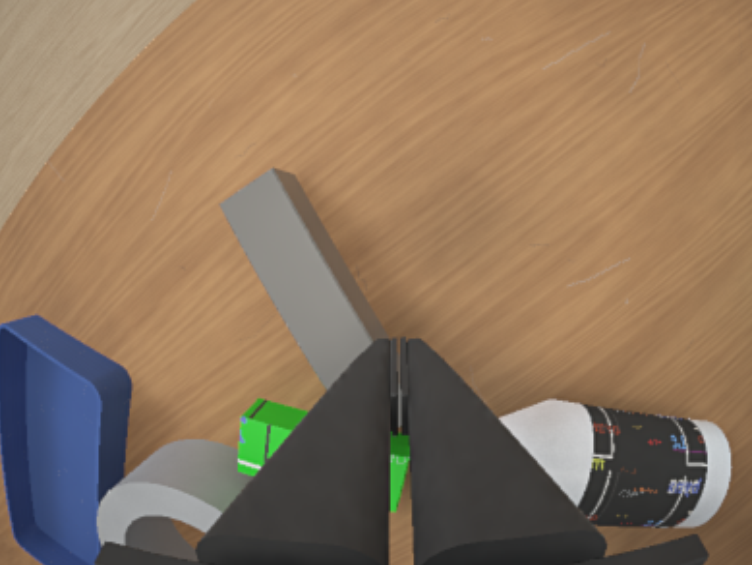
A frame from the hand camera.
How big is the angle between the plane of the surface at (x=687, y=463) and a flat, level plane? 37°
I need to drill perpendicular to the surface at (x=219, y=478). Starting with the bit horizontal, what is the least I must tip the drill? 0°
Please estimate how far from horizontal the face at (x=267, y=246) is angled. 0°
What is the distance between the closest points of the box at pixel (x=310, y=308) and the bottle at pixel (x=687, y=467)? 17 millimetres
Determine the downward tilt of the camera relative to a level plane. 79°
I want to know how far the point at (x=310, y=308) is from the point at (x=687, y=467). 168 millimetres
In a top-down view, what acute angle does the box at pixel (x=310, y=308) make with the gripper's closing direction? 60°
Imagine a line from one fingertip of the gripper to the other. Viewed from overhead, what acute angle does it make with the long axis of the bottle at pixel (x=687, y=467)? 13°
